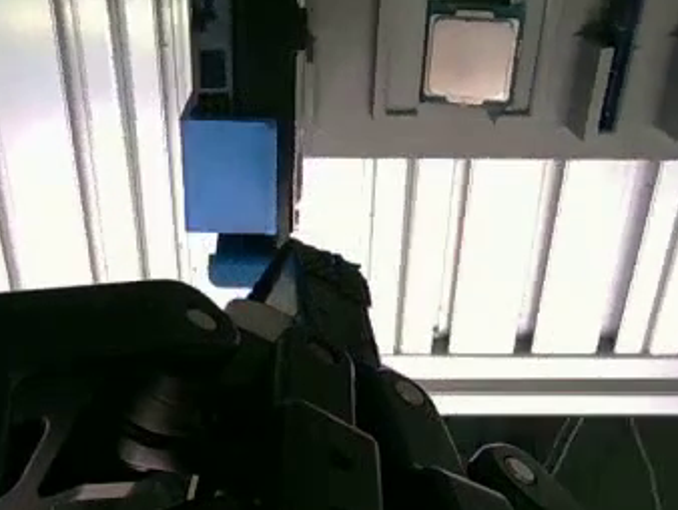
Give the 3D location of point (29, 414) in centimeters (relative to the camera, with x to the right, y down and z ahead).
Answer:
(-3.6, 1.8, 8.8)

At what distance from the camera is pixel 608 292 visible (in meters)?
0.382

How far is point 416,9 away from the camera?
12.00 inches

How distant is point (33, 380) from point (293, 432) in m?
0.030

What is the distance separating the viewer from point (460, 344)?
0.392 meters

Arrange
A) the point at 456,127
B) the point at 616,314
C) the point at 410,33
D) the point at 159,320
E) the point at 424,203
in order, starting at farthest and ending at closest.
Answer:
the point at 616,314 > the point at 424,203 > the point at 456,127 > the point at 410,33 > the point at 159,320

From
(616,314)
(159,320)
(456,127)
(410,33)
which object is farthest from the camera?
(616,314)

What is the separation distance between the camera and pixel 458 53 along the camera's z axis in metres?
0.310

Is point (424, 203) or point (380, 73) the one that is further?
point (424, 203)

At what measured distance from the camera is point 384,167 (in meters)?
0.350

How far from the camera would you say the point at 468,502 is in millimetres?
95

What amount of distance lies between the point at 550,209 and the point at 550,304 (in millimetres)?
48

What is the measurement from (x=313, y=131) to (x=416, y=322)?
109 millimetres

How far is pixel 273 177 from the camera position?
0.177 meters

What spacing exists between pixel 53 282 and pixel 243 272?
0.210m

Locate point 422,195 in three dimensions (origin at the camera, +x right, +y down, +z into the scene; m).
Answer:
(0.035, -0.025, 0.356)

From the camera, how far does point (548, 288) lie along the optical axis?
380 mm

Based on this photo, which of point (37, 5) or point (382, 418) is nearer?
point (382, 418)

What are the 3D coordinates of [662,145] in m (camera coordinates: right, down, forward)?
(0.127, -0.042, 0.332)

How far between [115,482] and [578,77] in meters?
0.266

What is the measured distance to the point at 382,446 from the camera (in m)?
0.114

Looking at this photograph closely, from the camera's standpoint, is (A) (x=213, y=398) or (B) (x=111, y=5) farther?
(B) (x=111, y=5)

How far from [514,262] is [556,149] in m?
0.057
